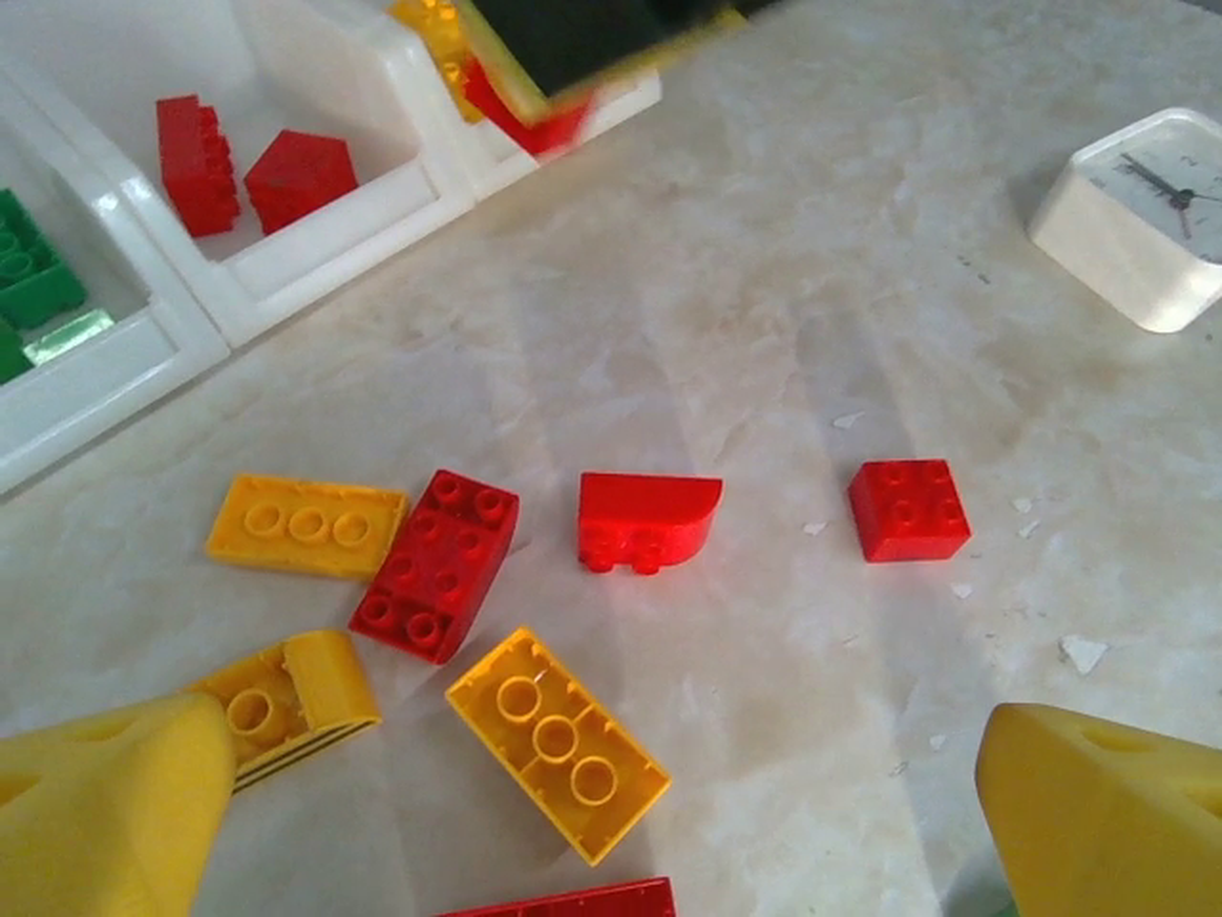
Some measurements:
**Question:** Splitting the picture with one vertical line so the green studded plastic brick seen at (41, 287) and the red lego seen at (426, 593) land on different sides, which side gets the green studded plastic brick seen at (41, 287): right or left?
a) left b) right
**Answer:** a

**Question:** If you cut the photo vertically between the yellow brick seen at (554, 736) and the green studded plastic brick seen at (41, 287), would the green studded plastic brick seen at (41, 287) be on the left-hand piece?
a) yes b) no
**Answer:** a

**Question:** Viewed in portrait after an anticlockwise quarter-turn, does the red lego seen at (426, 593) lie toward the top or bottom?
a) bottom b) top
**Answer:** a

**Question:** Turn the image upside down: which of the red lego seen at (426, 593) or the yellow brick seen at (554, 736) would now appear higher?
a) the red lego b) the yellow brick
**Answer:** b

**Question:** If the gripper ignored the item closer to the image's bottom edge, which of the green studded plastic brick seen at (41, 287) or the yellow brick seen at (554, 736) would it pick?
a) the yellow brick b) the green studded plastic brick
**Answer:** b

